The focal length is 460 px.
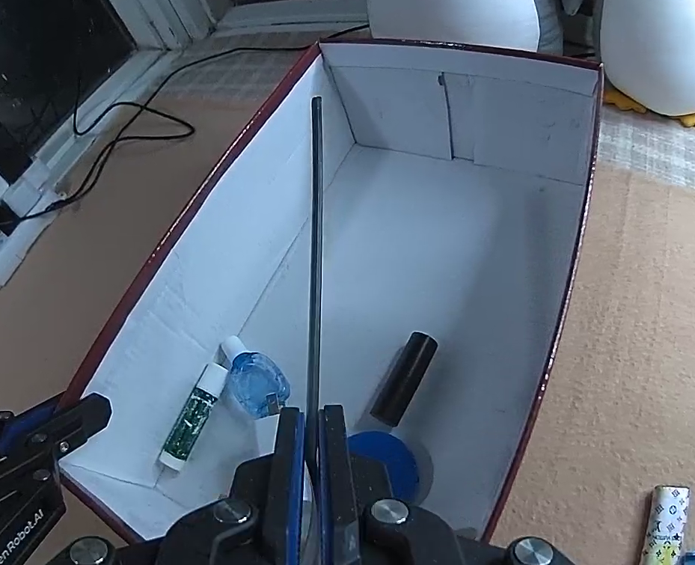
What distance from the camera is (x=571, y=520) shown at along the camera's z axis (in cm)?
19.3

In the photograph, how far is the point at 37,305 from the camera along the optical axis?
37.5cm

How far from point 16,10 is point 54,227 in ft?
1.001

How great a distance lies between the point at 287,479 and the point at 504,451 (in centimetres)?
17.0

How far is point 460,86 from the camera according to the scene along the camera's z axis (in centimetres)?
27.6

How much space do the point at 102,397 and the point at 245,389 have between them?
0.290ft

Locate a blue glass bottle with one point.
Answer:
(260, 382)

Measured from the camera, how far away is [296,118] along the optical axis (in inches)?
11.40

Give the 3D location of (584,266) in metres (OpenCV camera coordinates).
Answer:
(0.151, -0.011, 0.266)

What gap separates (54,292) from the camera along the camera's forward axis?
0.376 m

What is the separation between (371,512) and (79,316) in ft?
1.180

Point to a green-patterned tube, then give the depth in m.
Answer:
[193, 417], 0.259 m

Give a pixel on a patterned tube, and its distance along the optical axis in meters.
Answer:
(660, 556), 0.159 meters

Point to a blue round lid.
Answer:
(395, 466)

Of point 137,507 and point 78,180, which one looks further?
point 78,180

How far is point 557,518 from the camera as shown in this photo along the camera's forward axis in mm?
195

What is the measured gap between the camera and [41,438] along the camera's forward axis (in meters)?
0.153

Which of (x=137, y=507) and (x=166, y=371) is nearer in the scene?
(x=137, y=507)

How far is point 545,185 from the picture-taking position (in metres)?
0.303

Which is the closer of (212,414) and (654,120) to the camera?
(212,414)

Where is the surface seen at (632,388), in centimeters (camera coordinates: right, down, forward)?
(16.1, 5.7, 21.9)

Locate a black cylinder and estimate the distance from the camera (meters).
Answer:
(406, 378), 0.244 meters
